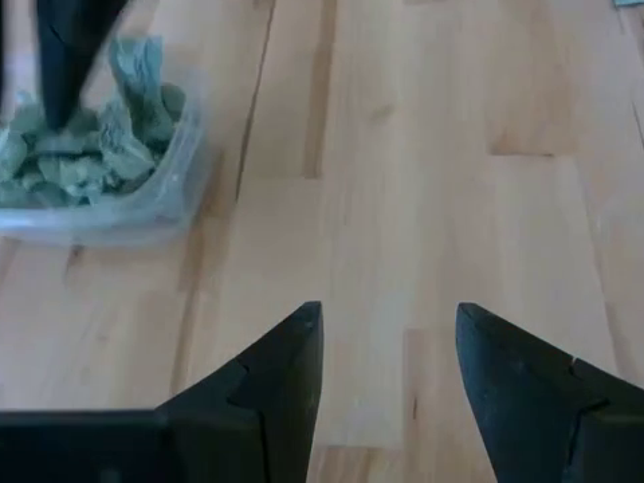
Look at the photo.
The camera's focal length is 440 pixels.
Measured along the approach axis, the fingertips are short of the green sachets near <66, 145> by 116 mm.
Aiming the end effector at the green sachets near <66, 145> requires, in the camera image, a move up.
The TCP must translate sideways to align with the green sachets near <66, 145>, by 149 mm left.
